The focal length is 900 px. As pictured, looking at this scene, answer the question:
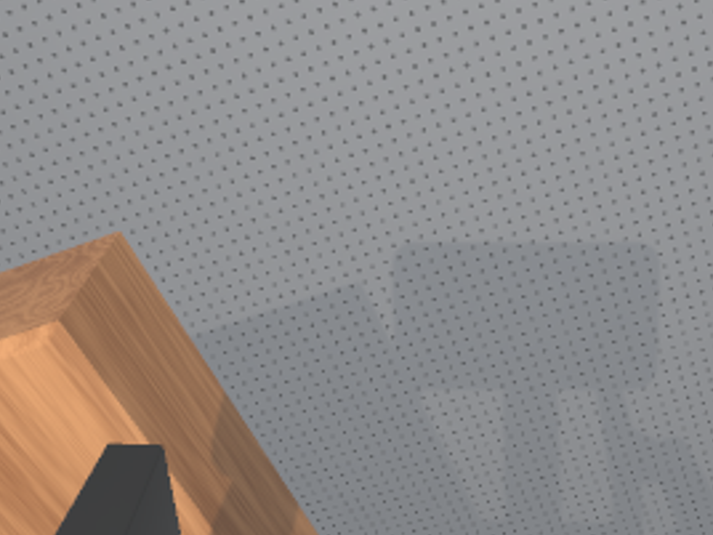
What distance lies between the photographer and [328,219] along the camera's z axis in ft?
3.205

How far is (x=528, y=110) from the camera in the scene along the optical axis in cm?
89.0

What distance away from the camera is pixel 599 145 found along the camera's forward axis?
90.0cm

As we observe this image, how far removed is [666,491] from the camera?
44.35 inches

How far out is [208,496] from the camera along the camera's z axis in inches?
5.87
